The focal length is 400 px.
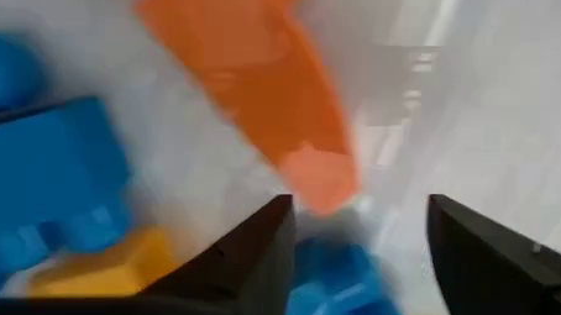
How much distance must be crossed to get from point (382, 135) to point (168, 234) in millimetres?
109

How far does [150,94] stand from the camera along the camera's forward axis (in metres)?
0.173

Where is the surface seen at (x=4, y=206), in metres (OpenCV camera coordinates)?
(-0.101, 0.018, 0.159)

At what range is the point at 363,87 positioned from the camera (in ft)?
0.539

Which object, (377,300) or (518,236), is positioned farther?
(377,300)

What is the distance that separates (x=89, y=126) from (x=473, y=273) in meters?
0.141

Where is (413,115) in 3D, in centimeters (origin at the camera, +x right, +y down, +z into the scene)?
(5.7, -1.8, 16.6)

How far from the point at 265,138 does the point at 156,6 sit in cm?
5.4

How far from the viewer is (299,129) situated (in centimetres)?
13.9

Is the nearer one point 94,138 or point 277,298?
point 277,298

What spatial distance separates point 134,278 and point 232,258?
114 mm

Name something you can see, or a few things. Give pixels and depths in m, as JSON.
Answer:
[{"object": "blue block", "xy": [341, 310], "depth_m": 0.168}, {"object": "orange block", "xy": [261, 63], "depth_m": 0.133}]

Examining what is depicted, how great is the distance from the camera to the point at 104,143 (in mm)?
167

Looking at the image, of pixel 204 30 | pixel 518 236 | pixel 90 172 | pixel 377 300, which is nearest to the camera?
pixel 518 236

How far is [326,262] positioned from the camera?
173 millimetres

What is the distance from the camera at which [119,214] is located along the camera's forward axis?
0.167 m

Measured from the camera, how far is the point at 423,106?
0.165 meters

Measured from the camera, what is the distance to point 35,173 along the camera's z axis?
0.153 meters
